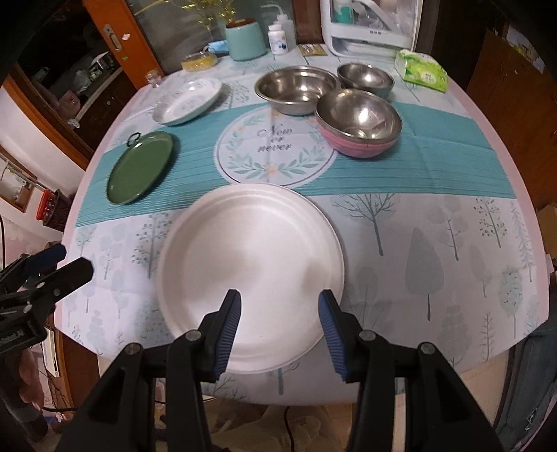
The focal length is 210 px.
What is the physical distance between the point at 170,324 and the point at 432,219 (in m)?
0.362

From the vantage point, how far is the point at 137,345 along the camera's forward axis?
6.2 cm

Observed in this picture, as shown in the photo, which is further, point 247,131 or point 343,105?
point 247,131

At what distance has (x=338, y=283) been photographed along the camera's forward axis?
8.31 inches

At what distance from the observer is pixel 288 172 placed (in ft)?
0.935

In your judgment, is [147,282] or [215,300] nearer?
[215,300]

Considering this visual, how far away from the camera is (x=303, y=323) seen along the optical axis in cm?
21.6

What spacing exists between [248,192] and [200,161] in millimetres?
128

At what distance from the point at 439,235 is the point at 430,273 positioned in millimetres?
56

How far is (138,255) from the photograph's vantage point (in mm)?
275

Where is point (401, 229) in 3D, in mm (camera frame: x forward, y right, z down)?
(236, 154, -13)

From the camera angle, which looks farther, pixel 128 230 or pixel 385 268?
pixel 128 230

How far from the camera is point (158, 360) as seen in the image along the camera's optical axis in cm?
6.1

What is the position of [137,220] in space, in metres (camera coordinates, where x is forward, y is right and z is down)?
(0.298, -0.237, -0.032)

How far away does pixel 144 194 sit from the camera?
1.033 feet

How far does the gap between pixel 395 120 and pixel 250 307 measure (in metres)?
0.305

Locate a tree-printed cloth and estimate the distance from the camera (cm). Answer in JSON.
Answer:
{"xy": [435, 243], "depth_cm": 22.2}

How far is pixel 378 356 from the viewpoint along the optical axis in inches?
2.40
